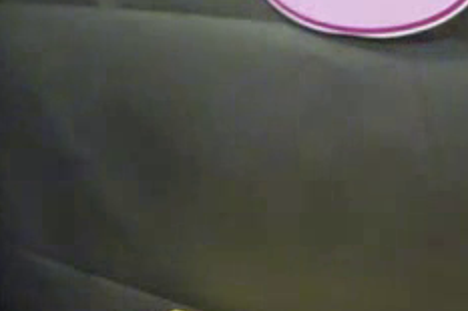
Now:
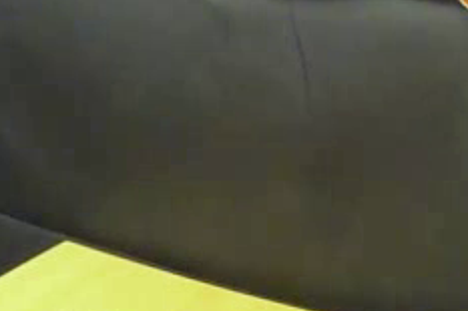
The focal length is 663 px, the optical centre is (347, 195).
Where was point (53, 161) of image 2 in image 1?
[164, 227]
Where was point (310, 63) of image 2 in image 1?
[440, 122]
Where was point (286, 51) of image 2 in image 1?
[413, 110]
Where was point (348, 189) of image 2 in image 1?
out of view
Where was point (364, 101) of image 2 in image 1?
out of view
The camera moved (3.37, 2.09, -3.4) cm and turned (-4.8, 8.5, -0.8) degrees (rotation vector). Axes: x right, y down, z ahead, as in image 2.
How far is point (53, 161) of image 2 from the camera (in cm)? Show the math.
Same point in image 1: (164, 227)
Lens distortion: too large to triangulate
Depth by eye ≈ 76.7 cm
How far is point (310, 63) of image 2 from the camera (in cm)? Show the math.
Same point in image 1: (440, 122)
Lens distortion: too large to triangulate
Depth by eye ≈ 64.0 cm
